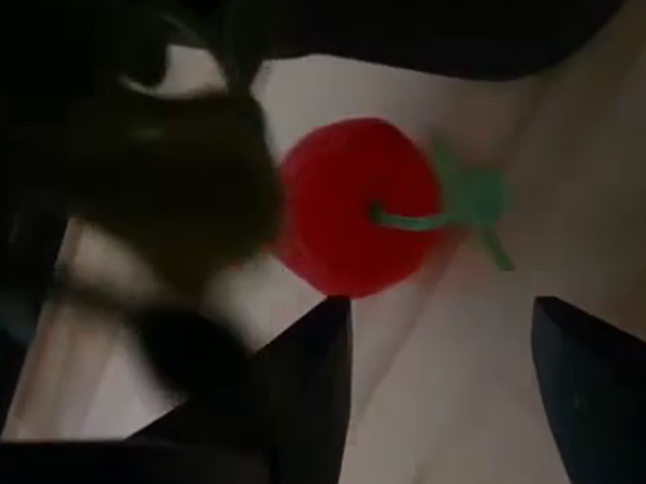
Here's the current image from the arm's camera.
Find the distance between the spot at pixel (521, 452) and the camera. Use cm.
11.9 cm

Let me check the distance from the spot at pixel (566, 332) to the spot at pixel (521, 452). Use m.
0.045 m

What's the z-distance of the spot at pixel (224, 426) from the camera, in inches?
2.5 in

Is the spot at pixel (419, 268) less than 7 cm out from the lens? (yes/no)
no

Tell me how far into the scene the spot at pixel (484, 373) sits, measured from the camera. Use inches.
5.0 in

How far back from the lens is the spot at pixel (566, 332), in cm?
8.6 cm

